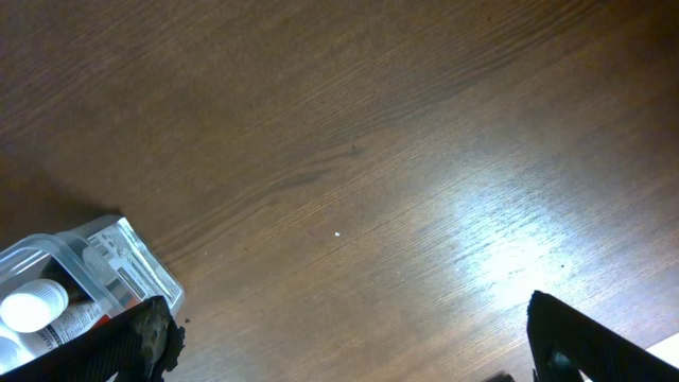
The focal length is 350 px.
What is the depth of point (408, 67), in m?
0.31
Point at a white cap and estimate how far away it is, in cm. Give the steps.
Position in the image: (36, 302)
Endpoints: (21, 287), (47, 324)
Size in pixels = √((47 - 21)² + (324 - 287)²) = 45 px
Actual size ≈ 2.9 cm
Distance = focal length · actual size / size in pixels = 350 · 2.9 / 45 = 22.6 cm
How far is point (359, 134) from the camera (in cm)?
32.4
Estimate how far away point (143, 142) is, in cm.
31.4
